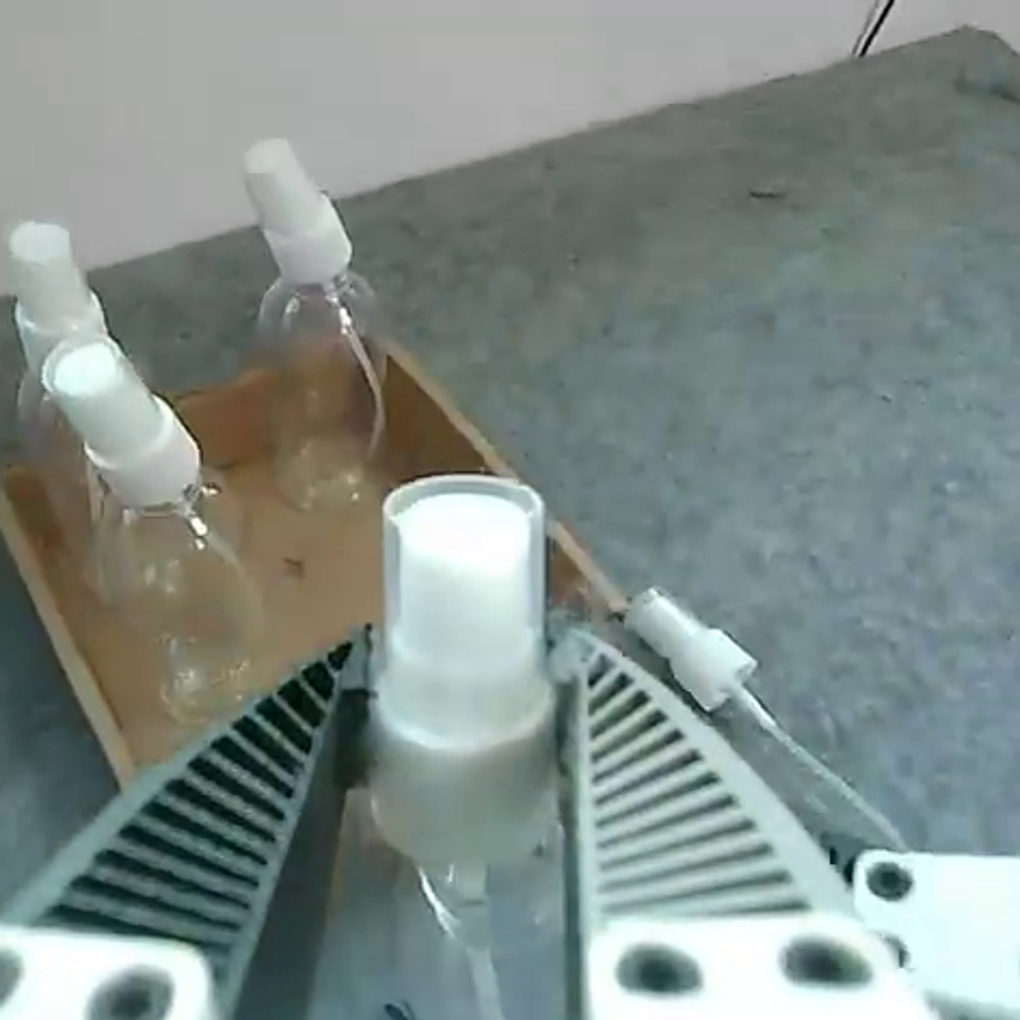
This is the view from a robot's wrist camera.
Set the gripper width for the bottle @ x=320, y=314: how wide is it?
approximately 0.040 m
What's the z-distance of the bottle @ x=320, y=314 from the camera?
approximately 0.305 m
